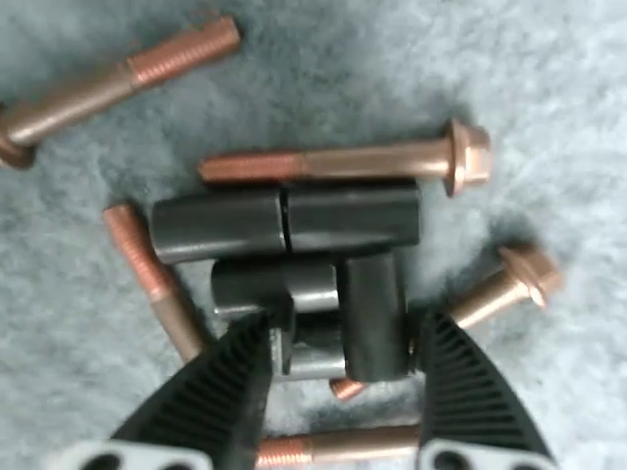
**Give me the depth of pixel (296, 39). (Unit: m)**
I'd say 0.100 metres.

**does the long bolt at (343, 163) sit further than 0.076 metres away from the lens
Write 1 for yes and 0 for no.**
1

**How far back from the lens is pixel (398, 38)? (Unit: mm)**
Its depth is about 99 millimetres.

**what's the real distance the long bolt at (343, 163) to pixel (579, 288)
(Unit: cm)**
~7.4 centimetres

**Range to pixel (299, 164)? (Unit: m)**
The depth is 0.102 metres.

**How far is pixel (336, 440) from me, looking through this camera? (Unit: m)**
Depth: 0.135 metres.

